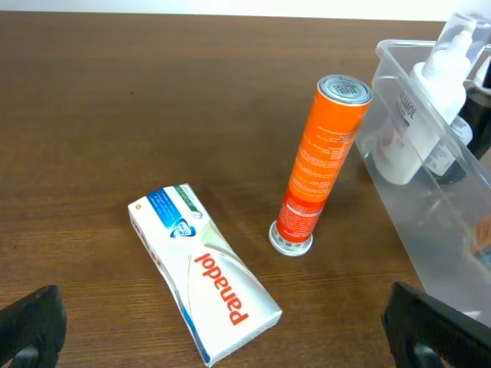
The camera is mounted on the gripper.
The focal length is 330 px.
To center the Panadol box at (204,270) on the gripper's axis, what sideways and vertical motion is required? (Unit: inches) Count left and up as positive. [+0.6, -2.7]
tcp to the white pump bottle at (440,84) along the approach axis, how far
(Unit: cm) 18.5
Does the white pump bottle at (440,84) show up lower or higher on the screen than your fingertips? higher
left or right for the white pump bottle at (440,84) right
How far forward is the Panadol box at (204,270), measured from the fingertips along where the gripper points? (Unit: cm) 9.3
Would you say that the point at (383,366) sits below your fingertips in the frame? yes
